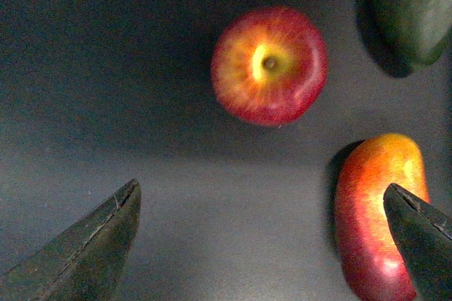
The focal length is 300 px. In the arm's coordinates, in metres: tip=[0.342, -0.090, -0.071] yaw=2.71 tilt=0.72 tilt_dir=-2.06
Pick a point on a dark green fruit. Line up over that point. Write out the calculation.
Dark green fruit: at (420, 4)
Where the gripper would land: (238, 187)
Offset right in the picture ≈ 0.123 m
Offset up in the picture ≈ 0.127 m
Picture right, in the arm's axes = (cos(yaw), sin(yaw)) = (cos(2.71), sin(2.71)) = (-0.908, 0.418)
Picture up, in the arm's axes = (-sin(yaw), cos(yaw)) = (-0.418, -0.908)
Move = offset right · picture right + offset up · picture up = 0.123 · (-0.908, 0.418) + 0.127 · (-0.418, -0.908) = (-0.165, -0.064) m
Goal = tip + move = (0.342, -0.090) + (-0.165, -0.064) = (0.177, -0.154) m
Length of the move = √((-0.165)² + (-0.064)²) = 0.177 m
Lined up to begin with (within 0.02 m)? 0.177 ≥ 0.02, so no
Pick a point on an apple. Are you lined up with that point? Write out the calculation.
Apple: at (269, 65)
Where the gripper would land: (238, 187)
Offset right in the picture ≈ 0.014 m
Offset up in the picture ≈ 0.074 m
Picture right, in the arm's axes = (cos(yaw), sin(yaw)) = (cos(2.71), sin(2.71)) = (-0.908, 0.418)
Picture up, in the arm's axes = (-sin(yaw), cos(yaw)) = (-0.418, -0.908)
Move = offset right · picture right + offset up · picture up = 0.014 · (-0.908, 0.418) + 0.074 · (-0.418, -0.908) = (-0.044, -0.061) m
Goal = tip + move = (0.342, -0.090) + (-0.044, -0.061) = (0.298, -0.151) m
Length of the move = √((-0.044)² + (-0.061)²) = 0.075 m
Lined up (within 0.02 m)? 0.075 ≥ 0.02, so no
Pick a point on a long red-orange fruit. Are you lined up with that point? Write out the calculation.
Long red-orange fruit: at (375, 212)
Where the gripper would land: (238, 187)
Offset right in the picture ≈ 0.089 m
Offset up in the picture ≈ -0.015 m
Picture right, in the arm's axes = (cos(yaw), sin(yaw)) = (cos(2.71), sin(2.71)) = (-0.908, 0.418)
Picture up, in the arm's axes = (-sin(yaw), cos(yaw)) = (-0.418, -0.908)
Move = offset right · picture right + offset up · picture up = 0.089 · (-0.908, 0.418) + (-0.015) · (-0.418, -0.908) = (-0.075, 0.051) m
Goal = tip + move = (0.342, -0.090) + (-0.075, 0.051) = (0.267, -0.039) m
Length of the move = √((-0.075)² + 0.051²) = 0.091 m
Lined up (within 0.02 m)? 0.091 ≥ 0.02, so no
